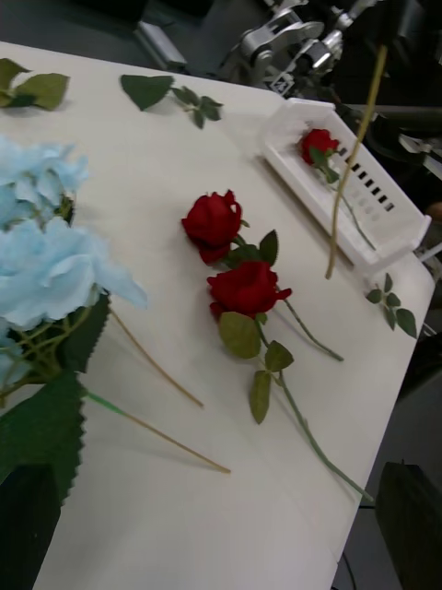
Behind the surface at (86, 566), at a greater camera distance, sits the surface at (270, 93), by 0.792m.
The surface at (81, 5) sits 2.277m from the camera.
The distance of the surface at (81, 5) from the surface at (118, 183) is about 2.609m.
Of the surface at (250, 510) and the surface at (237, 5), the shallower in depth is the surface at (250, 510).
